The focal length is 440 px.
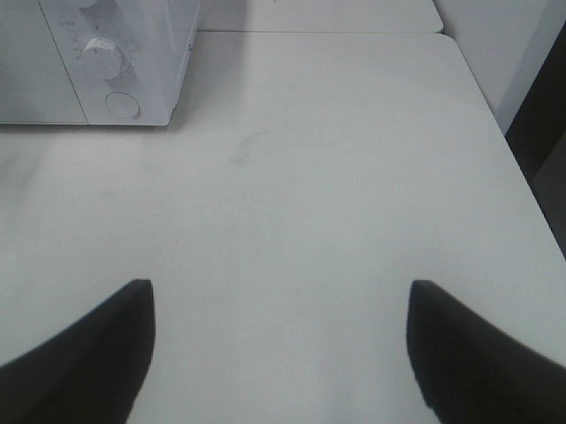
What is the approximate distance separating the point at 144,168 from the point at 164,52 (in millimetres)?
128

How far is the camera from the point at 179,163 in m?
0.499

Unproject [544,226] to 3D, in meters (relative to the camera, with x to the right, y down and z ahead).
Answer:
(0.263, 0.032, 0.450)

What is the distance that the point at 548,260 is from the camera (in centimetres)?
42.3

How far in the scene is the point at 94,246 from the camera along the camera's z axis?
1.390ft

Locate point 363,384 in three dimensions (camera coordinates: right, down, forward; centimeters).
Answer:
(6.1, 14.6, 34.1)

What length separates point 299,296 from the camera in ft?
1.280

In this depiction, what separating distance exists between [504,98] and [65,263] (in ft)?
1.774

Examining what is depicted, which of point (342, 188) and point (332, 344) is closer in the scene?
point (332, 344)

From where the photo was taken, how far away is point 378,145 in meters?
0.526

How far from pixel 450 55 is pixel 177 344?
0.560m

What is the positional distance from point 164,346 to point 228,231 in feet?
0.403

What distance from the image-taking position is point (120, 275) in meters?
0.403

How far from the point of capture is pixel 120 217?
44.7 centimetres

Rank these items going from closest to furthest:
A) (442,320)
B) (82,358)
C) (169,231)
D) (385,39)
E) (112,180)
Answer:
(82,358) → (442,320) → (169,231) → (112,180) → (385,39)

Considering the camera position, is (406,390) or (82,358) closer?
(82,358)

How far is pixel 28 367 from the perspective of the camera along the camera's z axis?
7.4cm

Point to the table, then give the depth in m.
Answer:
(309, 177), 0.488 m
